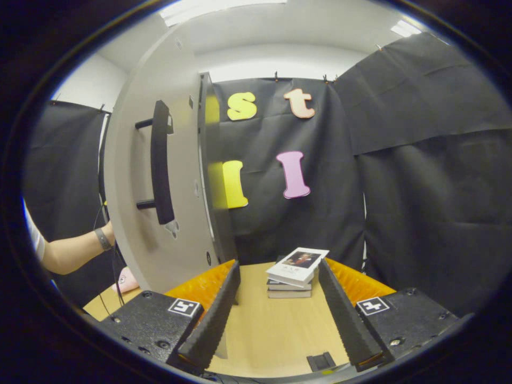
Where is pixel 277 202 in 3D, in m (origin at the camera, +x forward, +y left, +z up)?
(0.811, -0.100, -0.053)

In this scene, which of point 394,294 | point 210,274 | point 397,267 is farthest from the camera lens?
point 397,267

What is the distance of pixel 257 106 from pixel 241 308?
3.482ft

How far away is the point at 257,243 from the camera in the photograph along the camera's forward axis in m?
0.815

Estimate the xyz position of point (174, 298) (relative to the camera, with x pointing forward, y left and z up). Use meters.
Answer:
(0.070, 0.048, -0.066)

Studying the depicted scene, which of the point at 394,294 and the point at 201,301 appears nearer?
the point at 394,294

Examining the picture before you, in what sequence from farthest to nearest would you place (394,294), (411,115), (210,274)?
(411,115), (210,274), (394,294)

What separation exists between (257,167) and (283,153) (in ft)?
0.484

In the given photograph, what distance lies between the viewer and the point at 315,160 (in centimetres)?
80.6

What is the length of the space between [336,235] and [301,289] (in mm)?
406

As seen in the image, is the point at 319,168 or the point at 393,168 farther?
the point at 319,168

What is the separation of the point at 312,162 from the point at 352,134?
0.308m

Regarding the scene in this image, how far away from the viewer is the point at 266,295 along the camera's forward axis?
21.68 inches

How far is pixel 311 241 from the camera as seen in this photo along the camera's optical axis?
80.7cm

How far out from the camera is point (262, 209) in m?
0.812

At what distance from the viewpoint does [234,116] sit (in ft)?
2.706

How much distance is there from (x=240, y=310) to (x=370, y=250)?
747 millimetres

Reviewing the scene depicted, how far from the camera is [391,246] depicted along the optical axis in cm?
59.7

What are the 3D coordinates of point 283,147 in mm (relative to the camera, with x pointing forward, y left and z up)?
(827, -131, 257)

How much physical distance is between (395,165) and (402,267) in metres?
0.558

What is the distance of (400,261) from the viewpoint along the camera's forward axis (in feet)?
1.731

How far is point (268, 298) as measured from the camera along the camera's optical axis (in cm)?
53.1

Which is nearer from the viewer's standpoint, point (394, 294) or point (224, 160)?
point (394, 294)
